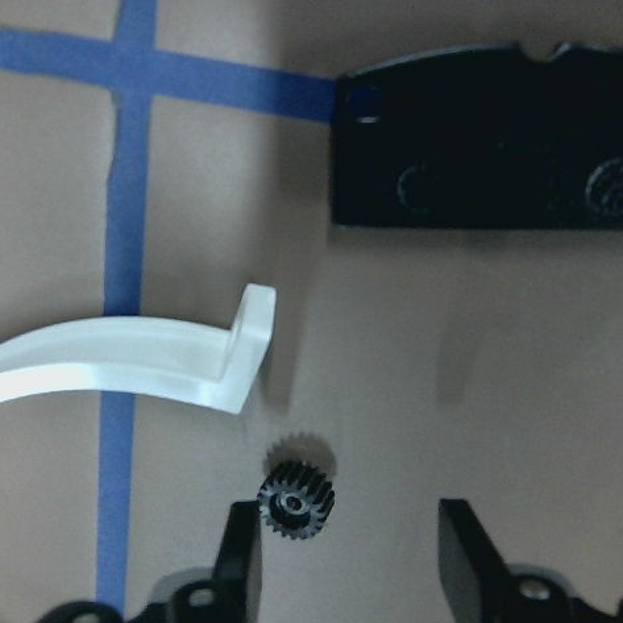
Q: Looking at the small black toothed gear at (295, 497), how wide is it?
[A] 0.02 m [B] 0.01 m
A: A
